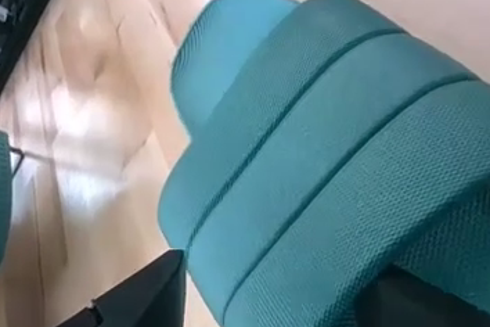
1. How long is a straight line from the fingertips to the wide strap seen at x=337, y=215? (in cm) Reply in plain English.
I estimate 2.1cm.
